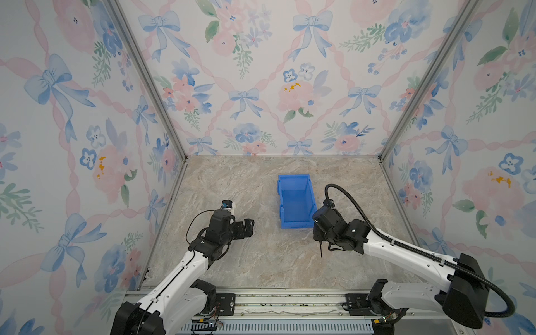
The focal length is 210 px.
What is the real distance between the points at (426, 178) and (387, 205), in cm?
20.5
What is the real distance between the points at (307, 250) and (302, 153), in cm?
58.6
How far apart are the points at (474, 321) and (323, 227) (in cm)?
35.4
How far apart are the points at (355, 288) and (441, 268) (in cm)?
43.1
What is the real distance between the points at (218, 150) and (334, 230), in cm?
86.7
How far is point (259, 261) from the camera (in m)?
0.854
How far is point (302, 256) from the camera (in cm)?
87.1
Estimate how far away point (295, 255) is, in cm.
87.3
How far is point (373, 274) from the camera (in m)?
0.824
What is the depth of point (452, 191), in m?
0.783
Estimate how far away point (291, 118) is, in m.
1.069
